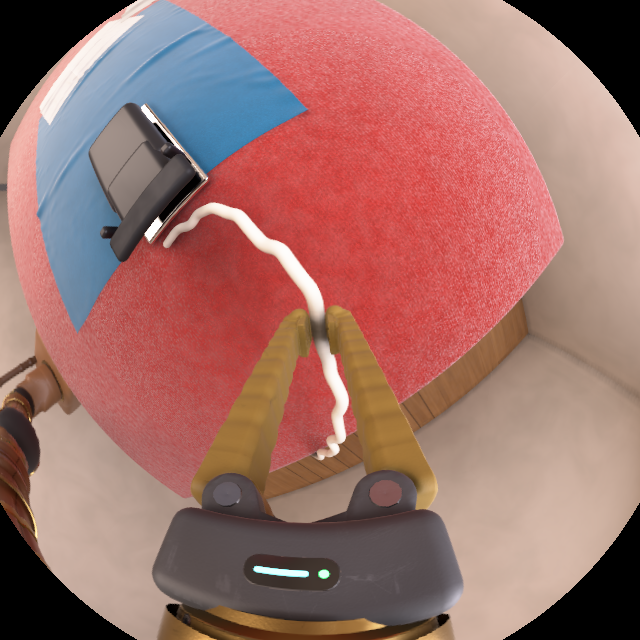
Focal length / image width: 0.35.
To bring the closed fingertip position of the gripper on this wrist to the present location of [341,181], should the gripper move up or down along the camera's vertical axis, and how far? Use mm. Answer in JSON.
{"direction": "up", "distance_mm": 238}

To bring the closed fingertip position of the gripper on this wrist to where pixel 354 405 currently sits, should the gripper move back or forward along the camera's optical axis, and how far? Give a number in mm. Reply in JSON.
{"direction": "back", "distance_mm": 122}

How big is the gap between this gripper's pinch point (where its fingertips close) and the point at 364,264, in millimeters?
180

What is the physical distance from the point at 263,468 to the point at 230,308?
33.7 centimetres

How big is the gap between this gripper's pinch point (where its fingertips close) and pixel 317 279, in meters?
0.153

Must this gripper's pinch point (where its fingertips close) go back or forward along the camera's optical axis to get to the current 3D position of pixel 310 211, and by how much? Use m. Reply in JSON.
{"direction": "forward", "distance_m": 0.099}

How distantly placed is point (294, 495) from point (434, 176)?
2.255 m

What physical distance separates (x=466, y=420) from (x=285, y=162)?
1.674 meters

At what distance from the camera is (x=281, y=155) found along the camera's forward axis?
0.985ft

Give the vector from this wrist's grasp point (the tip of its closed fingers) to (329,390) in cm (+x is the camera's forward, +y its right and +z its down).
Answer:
(19.7, 2.1, 13.4)

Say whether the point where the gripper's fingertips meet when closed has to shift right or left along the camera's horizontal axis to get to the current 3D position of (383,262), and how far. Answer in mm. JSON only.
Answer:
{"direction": "right", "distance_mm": 110}

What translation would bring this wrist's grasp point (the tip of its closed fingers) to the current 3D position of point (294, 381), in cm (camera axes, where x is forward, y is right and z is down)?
(18.8, -4.8, 11.3)

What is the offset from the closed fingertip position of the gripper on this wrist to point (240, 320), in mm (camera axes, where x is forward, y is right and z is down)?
(148, -141, -7)

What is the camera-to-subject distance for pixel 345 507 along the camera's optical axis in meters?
1.194

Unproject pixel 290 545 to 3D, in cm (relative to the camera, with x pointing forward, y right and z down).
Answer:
(2.9, -0.6, 4.7)

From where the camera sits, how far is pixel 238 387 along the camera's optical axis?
42.2 centimetres

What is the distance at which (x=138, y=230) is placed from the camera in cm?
21.8

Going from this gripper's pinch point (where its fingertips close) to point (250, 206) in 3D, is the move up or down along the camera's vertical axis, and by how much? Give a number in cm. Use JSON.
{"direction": "up", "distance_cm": 19.7}

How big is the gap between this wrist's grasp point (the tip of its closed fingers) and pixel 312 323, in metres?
0.010

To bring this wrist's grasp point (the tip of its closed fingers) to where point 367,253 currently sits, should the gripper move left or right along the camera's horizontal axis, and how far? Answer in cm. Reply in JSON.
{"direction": "right", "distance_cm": 8.2}
